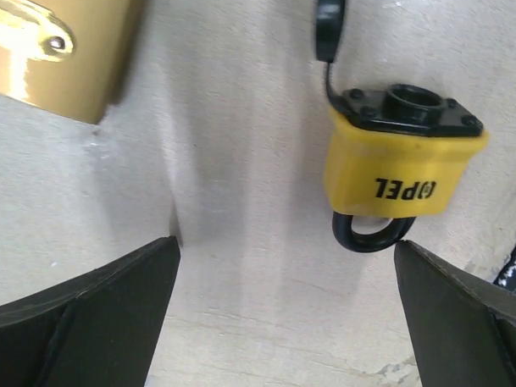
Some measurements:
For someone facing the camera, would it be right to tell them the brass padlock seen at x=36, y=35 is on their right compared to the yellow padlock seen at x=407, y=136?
Yes
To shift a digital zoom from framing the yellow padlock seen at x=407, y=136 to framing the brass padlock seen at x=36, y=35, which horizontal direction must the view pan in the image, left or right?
Left
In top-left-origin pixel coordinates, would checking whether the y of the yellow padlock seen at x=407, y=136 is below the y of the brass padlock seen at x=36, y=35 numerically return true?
No
